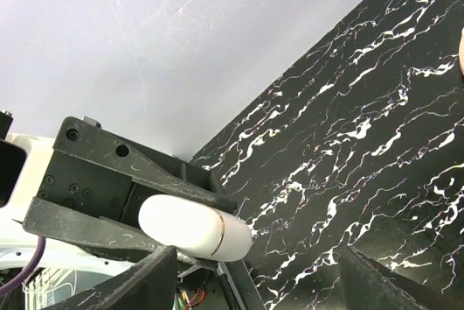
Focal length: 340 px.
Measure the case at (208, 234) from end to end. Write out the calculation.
Real size ≈ 5.6 cm
Endpoints: (139, 210), (249, 248)
Size in pixels = √((249 − 139)² + (248 − 210)²) = 116 px
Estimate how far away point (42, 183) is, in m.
0.210
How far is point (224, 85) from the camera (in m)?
0.716
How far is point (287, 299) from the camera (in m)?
0.523
